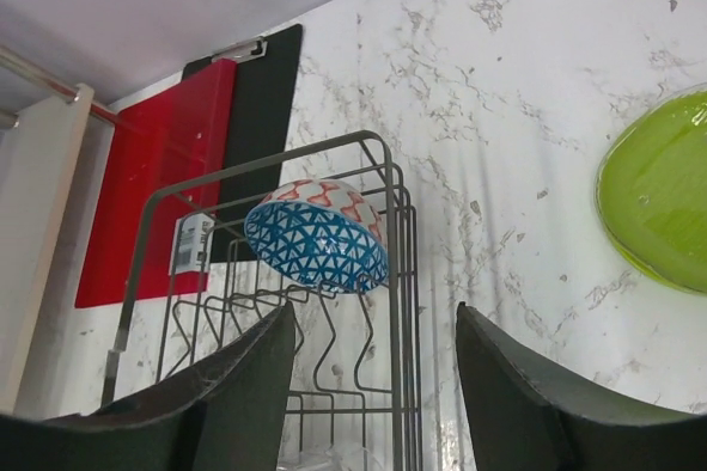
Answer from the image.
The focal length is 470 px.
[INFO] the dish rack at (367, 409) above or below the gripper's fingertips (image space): below
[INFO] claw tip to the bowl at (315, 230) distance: 23.3 centimetres
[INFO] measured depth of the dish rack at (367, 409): 39.3 centimetres
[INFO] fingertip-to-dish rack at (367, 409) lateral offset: 0.8 centimetres left
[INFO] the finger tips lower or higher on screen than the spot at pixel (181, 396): higher
